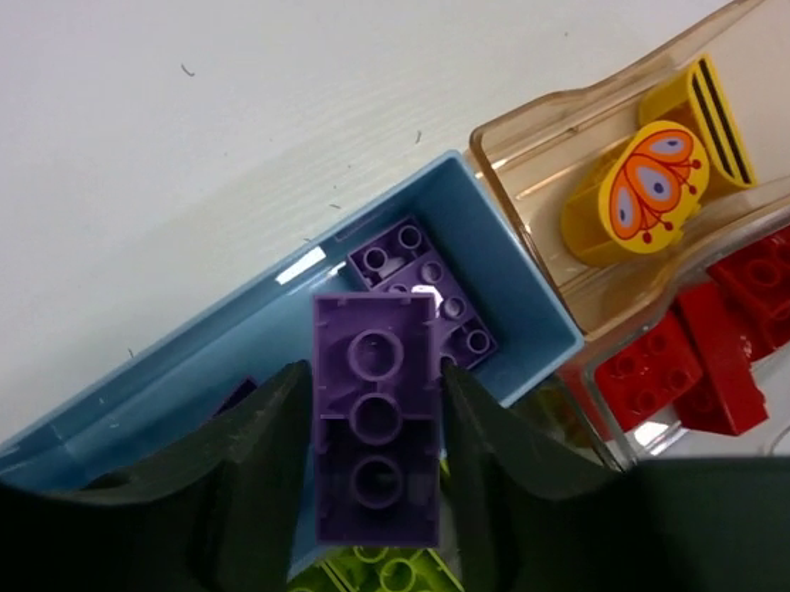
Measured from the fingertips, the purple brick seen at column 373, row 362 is 0.9 centimeters away.
